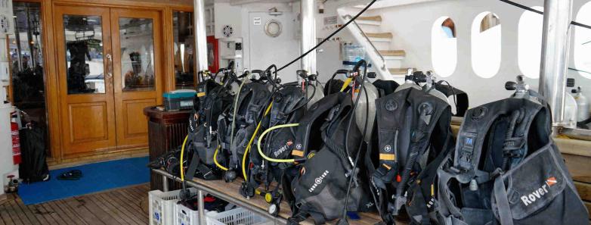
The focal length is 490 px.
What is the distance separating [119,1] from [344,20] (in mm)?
3031

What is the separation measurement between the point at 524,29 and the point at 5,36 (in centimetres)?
562

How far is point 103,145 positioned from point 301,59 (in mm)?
4611

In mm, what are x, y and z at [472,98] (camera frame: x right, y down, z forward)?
(2314, -178, 6340)

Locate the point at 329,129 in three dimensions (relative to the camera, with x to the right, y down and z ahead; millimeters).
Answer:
(144, 71, 2080)

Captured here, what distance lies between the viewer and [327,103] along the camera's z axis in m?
2.16

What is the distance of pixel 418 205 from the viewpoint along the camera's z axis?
1781 mm

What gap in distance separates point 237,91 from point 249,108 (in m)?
0.34

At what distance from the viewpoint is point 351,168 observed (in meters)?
2.02

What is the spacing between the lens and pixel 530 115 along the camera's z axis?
62.1 inches

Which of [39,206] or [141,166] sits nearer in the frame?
[39,206]

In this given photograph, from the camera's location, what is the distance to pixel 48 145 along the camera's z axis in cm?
638

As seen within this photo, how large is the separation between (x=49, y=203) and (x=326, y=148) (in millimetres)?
3824

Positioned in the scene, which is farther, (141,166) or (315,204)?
(141,166)

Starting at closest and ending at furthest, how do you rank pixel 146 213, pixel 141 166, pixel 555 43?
pixel 555 43, pixel 146 213, pixel 141 166

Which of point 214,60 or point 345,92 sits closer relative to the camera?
point 345,92

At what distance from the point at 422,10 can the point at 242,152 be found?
4.94 metres

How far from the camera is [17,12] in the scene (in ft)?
19.7

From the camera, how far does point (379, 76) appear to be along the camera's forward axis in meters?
6.39

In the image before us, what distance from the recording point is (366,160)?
2.00 metres

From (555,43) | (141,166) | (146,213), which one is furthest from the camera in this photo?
(141,166)

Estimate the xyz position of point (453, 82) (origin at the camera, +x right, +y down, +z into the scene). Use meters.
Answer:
(2.17, -0.40, 6.65)

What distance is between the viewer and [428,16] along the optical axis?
22.1ft
